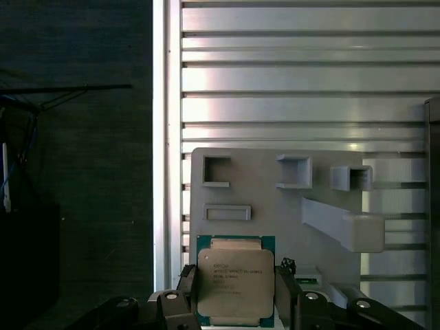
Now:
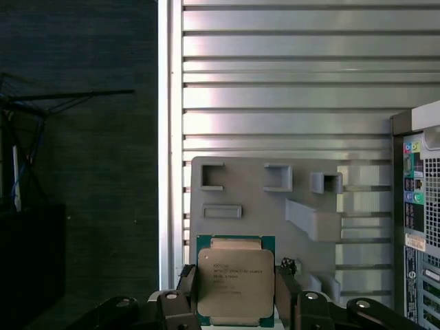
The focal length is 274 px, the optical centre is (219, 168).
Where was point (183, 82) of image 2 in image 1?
[181, 62]
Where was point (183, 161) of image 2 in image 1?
[182, 154]
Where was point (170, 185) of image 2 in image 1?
[167, 180]
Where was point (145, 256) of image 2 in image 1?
[143, 259]
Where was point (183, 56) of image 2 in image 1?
[182, 31]
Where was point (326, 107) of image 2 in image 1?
[349, 90]
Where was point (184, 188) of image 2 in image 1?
[183, 185]
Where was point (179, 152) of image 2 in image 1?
[178, 143]
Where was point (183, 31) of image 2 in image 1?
[182, 2]
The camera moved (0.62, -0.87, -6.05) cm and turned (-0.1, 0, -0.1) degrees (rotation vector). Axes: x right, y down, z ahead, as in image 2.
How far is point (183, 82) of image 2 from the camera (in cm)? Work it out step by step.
Same point in image 1: (181, 62)
Lens distortion: small
Without the rotation = (181, 62) rotated by (0.1, 0, 0.1) degrees = (181, 61)
Disparity in y = 61 − 82 = -21 px
Pixels from centre = 61 − 168 = -107 px
Depth = (focal length × move down − pixels from centre × move ahead) / disparity = (274 × (-0.87) − (-107) × (-6.05)) / (-21) = (-238.38 − 647.35) / (-21) = -885.73 / (-21) = 42.2 cm
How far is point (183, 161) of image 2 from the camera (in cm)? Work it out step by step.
Same point in image 1: (182, 154)
Lens distortion: small
Without the rotation = (182, 154) rotated by (0.1, 0, 0.1) degrees = (182, 153)
Disparity in y = 153 − 161 = -8 px, too small to triangulate
Depth by eye ≈ 41.6 cm
